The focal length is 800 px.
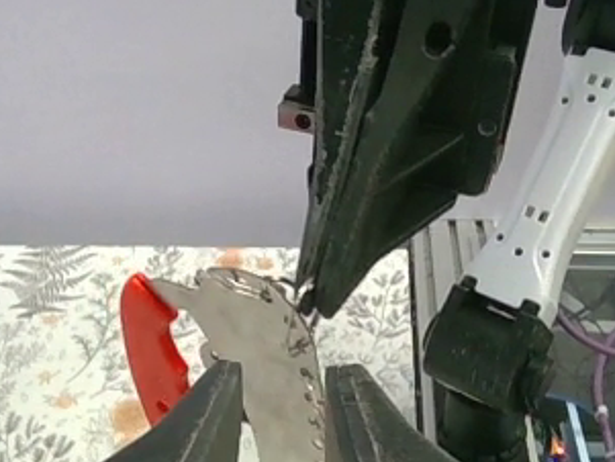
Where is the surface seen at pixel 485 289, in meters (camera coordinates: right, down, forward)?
(0.124, 0.041, 0.557)

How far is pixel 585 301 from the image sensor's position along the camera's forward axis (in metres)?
0.787

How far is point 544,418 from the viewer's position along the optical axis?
0.662 m

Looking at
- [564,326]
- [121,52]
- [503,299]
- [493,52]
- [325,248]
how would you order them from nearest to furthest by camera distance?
[325,248]
[493,52]
[503,299]
[564,326]
[121,52]

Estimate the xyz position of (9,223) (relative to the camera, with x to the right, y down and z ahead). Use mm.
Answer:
(-354, -8, 939)

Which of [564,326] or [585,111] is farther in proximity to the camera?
[564,326]

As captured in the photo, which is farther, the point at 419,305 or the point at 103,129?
the point at 103,129

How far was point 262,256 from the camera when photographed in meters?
0.860

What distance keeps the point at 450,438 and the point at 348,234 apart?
44.1 centimetres

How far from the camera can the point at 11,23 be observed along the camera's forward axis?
2.628 feet

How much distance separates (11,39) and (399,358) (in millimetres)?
501

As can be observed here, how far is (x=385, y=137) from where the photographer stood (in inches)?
8.58

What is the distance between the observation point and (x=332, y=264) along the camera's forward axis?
0.215 m

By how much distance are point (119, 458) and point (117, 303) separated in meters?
0.730

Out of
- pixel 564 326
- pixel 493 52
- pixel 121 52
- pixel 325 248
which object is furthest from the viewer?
pixel 121 52

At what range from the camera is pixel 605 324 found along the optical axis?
757mm

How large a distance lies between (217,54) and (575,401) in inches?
18.62

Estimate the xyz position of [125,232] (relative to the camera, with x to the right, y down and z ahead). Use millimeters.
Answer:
(-214, 2, 935)

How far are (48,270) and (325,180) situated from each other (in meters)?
0.692

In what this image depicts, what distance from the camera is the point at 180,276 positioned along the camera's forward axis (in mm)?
836

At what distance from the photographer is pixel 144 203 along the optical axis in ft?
2.989

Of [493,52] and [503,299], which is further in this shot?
[503,299]
